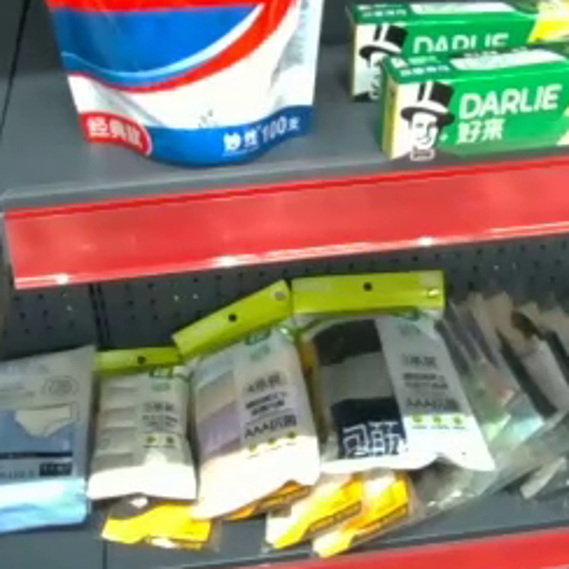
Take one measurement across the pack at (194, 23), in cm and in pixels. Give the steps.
True size ~ 13.0 cm
Endpoints: (52, 23), (320, 23)
Size in the image = 320 - 52 = 268 px
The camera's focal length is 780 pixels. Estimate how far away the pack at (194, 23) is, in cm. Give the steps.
Depth = focal length * true size / size in the image = 780 * 13.0 / 268 = 37.8 cm
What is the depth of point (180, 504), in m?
0.717
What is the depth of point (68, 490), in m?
0.706
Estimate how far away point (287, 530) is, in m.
0.694
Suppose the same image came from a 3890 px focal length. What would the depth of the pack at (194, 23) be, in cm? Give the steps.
Depth = focal length * true size / size in the image = 3890 * 13.0 / 268 = 188.7 cm
